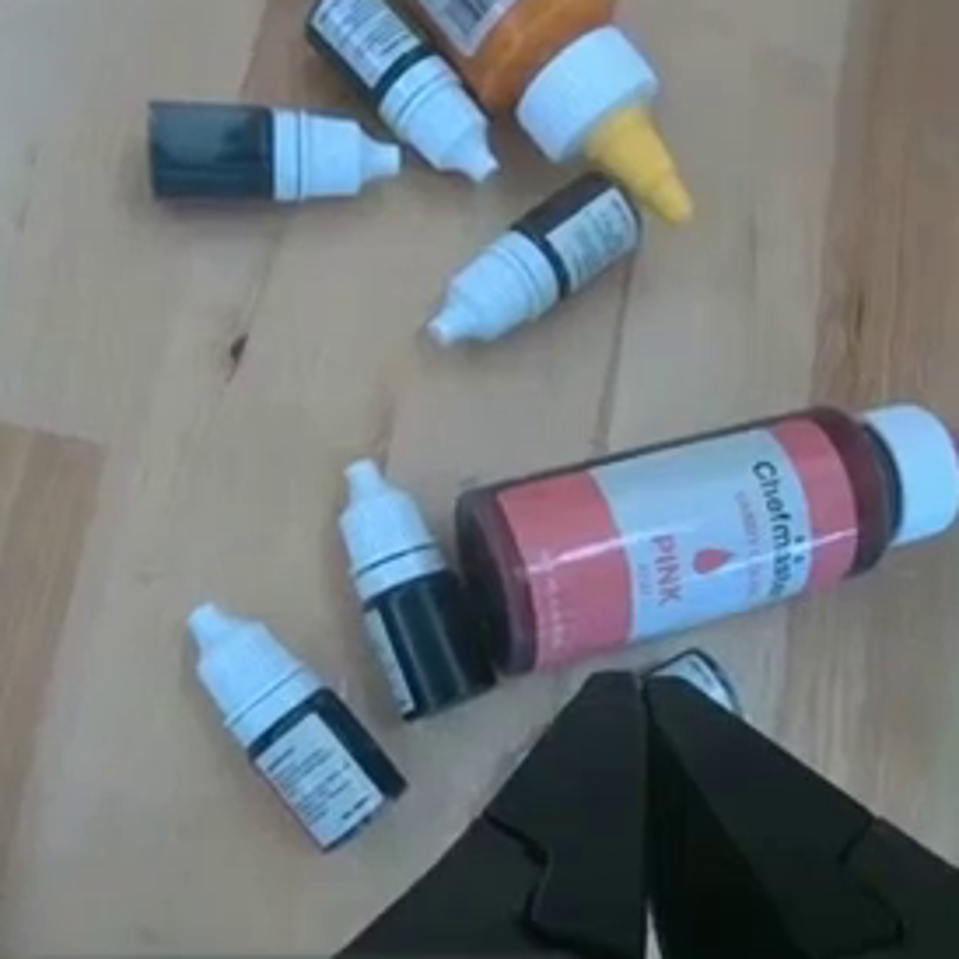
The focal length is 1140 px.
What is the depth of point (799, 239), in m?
0.261
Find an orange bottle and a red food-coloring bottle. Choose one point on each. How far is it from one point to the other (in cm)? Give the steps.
Orange bottle: at (512, 1), depth ~ 22.3 cm
Red food-coloring bottle: at (659, 537), depth ~ 20.0 cm
Difference across the image ~ 10.8 cm
Depth difference = 22.3 - 20.0 = 2.3 cm
Total distance = sqrt(difference across the image**2 + depth difference**2) = sqrt(10.8**2 + 2.3**2) = 11.0 cm
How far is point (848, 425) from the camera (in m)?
0.217
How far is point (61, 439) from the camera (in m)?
0.215
